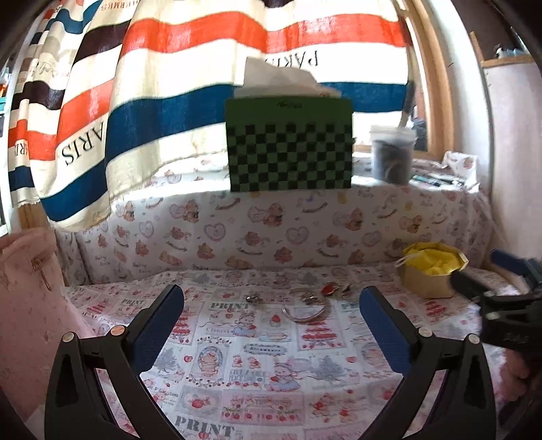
Check whether the distance from the camera to the point at x=145, y=147 is below 9.3 centimetres.
A) No
B) Yes
=> A
Check whether the distance from the camera to the point at x=255, y=187 is below 70 centimetres.
A) No
B) Yes
=> B
Check whether the distance from the camera to the point at x=146, y=168 is below 12 centimetres.
A) Yes
B) No
=> B
Check whether the distance from the camera to the point at x=348, y=353 is below 9 centimetres.
A) Yes
B) No
=> B
